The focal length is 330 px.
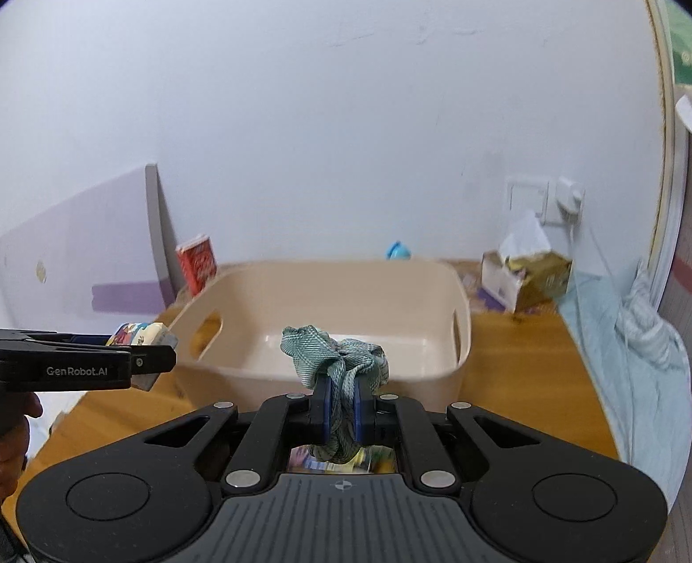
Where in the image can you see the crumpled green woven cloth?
(337, 362)

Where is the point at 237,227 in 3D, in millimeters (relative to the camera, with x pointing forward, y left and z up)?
(740, 253, 130)

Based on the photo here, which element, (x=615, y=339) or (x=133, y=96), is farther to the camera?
(x=133, y=96)

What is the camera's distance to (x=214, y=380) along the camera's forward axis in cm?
25.6

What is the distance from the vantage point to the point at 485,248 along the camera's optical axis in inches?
24.97

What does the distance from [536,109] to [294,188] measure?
0.515 m

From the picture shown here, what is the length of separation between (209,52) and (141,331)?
660mm

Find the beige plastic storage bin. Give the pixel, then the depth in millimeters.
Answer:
(345, 283), 423 millimeters

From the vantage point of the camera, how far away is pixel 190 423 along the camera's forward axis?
0.247ft

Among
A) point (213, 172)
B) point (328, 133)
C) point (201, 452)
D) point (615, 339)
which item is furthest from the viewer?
point (213, 172)

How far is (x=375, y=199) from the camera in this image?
2.111 feet

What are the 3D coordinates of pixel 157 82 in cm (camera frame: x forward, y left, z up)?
(59.5, 45.0, 49.3)

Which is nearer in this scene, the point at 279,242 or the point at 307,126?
the point at 307,126

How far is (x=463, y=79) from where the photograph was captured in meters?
0.494

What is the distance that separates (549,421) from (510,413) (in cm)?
4.8

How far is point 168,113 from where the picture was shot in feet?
2.074

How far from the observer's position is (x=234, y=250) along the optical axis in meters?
0.772

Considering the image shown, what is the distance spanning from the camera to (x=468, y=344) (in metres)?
0.242

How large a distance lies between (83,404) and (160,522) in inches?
20.86
